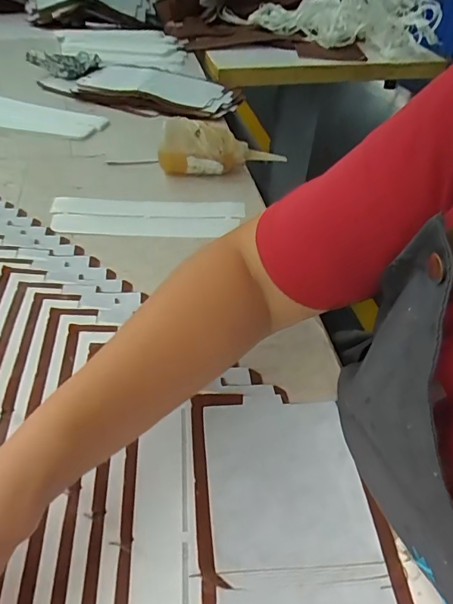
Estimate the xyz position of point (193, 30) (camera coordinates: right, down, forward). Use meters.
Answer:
(-0.061, -0.499, 0.832)

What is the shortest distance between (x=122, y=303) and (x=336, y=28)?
2.609 feet

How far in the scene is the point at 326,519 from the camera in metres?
0.297

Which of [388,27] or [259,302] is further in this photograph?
[388,27]

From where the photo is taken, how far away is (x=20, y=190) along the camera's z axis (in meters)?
0.555

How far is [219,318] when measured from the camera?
1.004ft

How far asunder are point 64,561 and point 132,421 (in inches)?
3.81

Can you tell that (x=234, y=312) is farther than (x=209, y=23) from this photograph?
No

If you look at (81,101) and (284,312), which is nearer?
(284,312)

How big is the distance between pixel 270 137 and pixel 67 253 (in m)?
0.838

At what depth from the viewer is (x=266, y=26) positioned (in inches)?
36.30

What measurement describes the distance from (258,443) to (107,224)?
0.315 metres

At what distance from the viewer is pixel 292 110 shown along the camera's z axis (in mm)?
1132

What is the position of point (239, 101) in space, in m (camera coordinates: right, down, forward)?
(0.022, -0.337, 0.760)

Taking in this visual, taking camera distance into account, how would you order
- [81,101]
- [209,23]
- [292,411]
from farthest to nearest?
1. [209,23]
2. [81,101]
3. [292,411]

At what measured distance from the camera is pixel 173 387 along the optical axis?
28.9 cm

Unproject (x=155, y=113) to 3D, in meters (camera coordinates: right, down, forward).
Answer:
(-0.116, -0.308, 0.742)

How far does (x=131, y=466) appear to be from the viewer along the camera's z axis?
0.999ft

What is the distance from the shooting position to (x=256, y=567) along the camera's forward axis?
0.907 feet

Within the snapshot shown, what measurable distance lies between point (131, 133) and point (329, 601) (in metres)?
0.638

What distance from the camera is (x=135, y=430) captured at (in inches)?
10.78

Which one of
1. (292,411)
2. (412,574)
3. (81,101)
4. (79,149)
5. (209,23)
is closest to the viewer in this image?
(412,574)

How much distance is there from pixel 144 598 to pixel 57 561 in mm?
58
